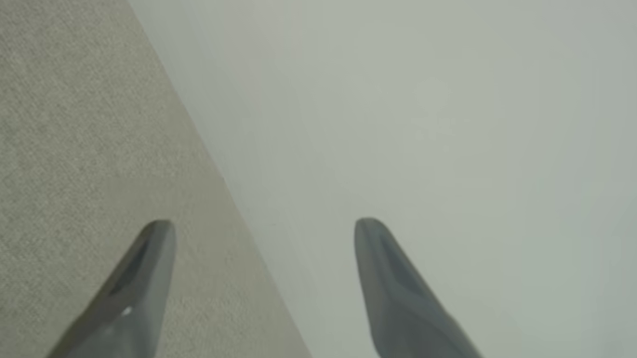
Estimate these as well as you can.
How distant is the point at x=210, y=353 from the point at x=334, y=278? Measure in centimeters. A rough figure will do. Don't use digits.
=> forty-eight centimetres
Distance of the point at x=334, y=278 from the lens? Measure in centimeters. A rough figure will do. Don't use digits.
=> seventy-eight centimetres
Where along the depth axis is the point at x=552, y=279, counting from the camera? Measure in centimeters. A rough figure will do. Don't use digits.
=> seventy-nine centimetres
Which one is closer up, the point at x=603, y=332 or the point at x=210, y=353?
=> the point at x=210, y=353
